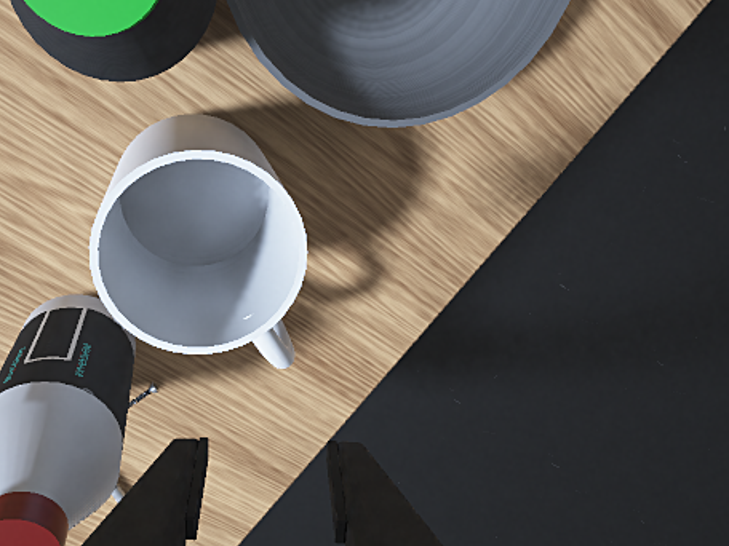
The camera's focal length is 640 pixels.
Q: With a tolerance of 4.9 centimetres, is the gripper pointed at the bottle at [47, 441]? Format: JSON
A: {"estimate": false}
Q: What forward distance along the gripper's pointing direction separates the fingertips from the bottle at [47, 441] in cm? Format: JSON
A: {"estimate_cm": 5.4}
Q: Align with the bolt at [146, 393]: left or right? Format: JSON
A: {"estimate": "left"}
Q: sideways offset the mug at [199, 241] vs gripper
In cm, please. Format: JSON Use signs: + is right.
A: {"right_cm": -3.7}
